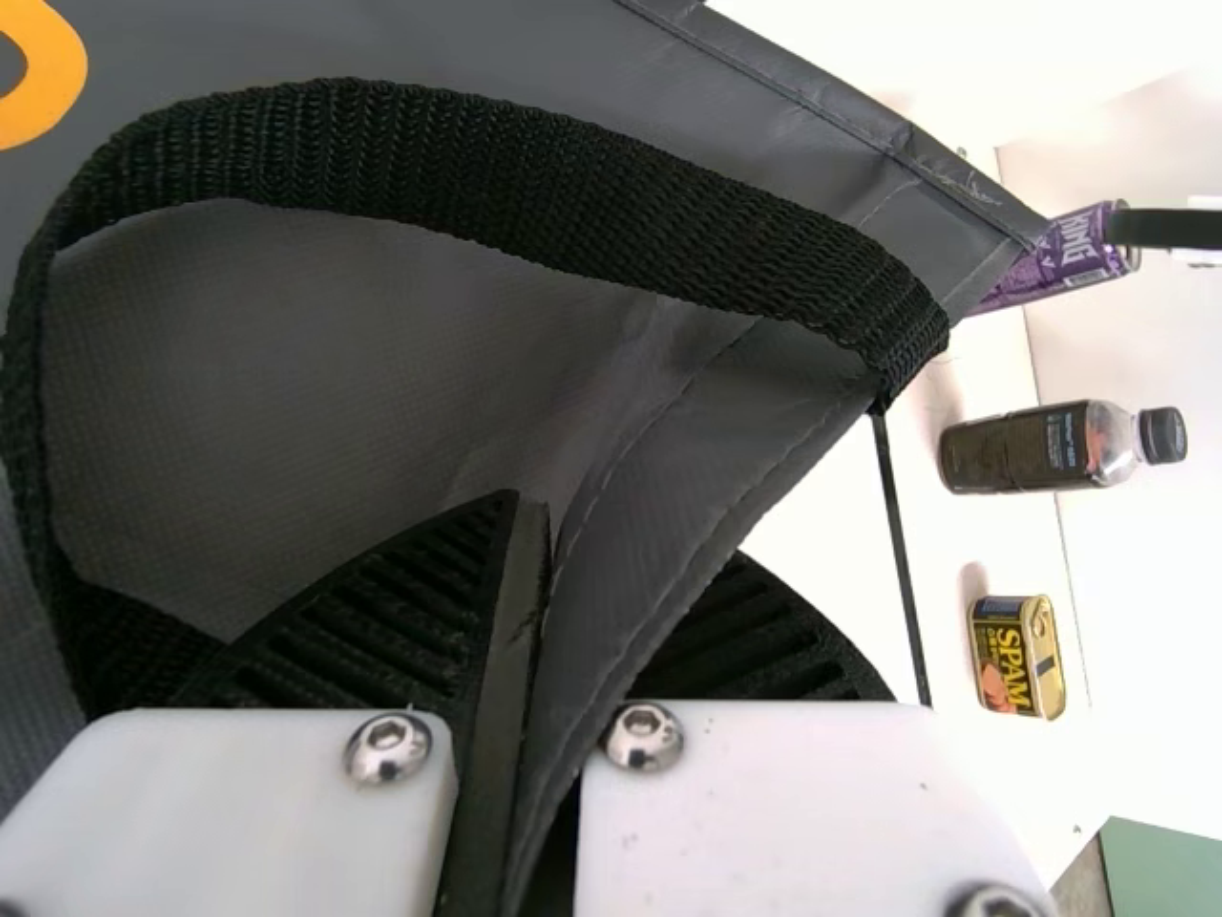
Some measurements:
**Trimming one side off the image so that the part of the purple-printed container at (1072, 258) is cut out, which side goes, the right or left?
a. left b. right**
b

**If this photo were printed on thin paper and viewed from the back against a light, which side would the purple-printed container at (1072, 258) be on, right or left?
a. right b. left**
b

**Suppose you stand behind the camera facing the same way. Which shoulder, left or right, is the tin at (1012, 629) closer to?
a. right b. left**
a

